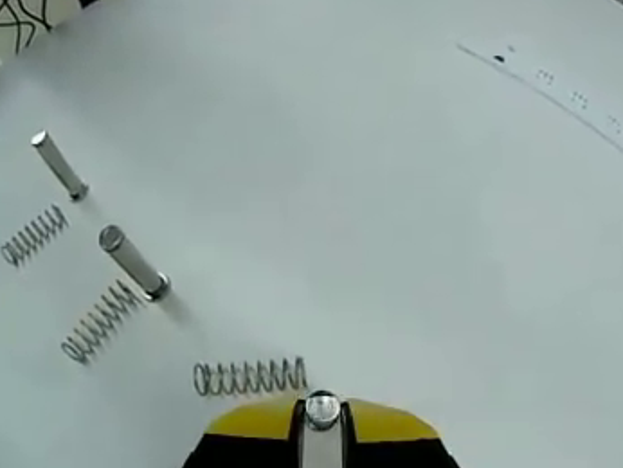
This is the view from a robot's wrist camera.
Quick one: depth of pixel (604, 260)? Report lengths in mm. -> 205 mm
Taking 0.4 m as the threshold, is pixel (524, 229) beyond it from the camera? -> no
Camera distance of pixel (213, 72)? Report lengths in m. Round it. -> 0.29 m
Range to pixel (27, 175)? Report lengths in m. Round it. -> 0.24 m
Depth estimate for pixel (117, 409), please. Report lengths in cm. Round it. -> 16 cm
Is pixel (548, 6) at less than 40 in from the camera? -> yes
